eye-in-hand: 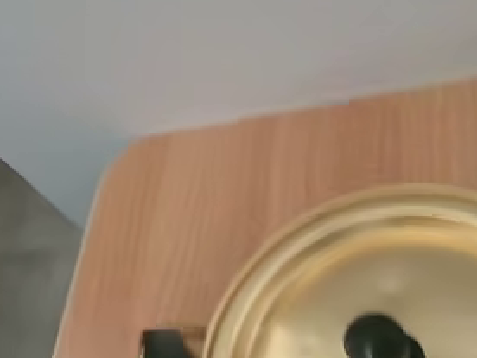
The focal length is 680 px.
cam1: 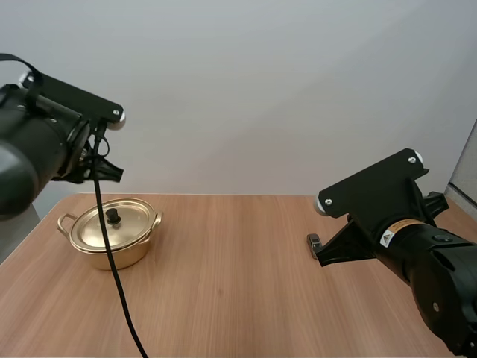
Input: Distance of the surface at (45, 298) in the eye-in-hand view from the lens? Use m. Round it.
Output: 1.47 metres.
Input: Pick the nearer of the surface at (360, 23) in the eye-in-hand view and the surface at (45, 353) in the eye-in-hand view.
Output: The surface at (360, 23) in the eye-in-hand view.
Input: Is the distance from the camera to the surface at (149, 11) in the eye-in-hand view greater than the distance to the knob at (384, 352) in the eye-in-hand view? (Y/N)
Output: Y.
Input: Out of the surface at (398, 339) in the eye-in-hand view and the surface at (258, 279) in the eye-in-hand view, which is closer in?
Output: The surface at (398, 339) in the eye-in-hand view.
